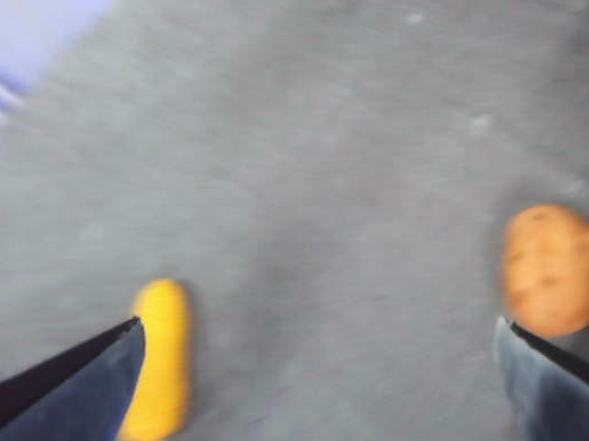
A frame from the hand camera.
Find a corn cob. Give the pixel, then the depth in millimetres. 160,361, 415 mm
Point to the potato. 553,269
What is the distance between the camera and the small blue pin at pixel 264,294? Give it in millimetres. The camera can't see the small blue pin from here.
